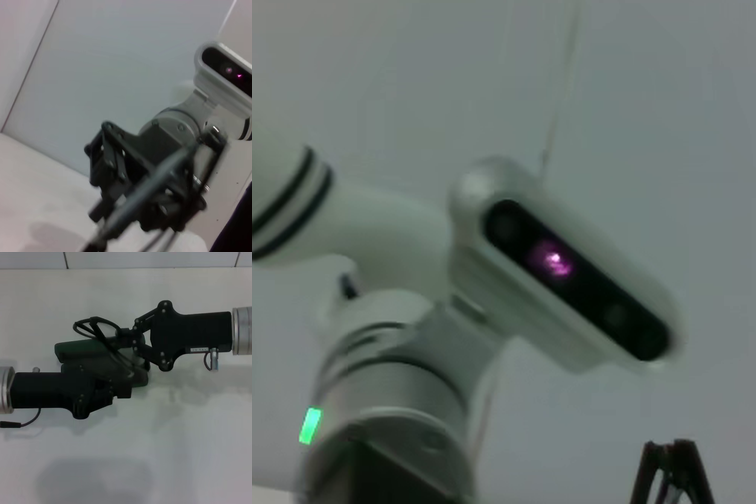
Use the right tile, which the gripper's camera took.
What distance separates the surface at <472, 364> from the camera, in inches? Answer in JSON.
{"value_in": 13.2}
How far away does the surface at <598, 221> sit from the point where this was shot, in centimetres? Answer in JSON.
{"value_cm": 69.9}
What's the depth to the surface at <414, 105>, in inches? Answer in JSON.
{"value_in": 26.4}
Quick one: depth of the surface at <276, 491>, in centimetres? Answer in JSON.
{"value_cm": 71.0}
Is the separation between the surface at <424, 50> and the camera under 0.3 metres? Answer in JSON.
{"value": false}
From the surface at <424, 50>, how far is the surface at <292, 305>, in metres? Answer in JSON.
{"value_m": 0.211}
